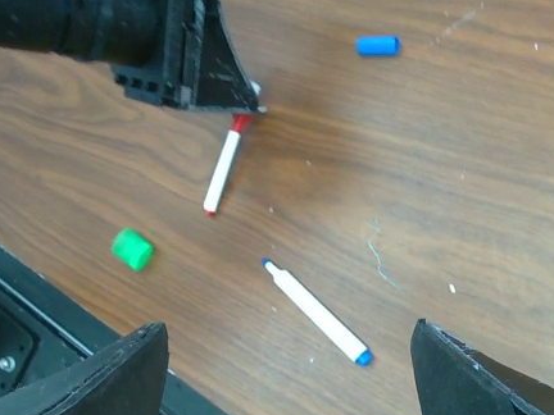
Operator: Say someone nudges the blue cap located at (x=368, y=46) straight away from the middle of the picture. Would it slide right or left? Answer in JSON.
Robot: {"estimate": "right"}
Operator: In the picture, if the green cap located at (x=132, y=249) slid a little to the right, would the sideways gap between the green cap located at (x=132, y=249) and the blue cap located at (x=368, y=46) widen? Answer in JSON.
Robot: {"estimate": "no"}
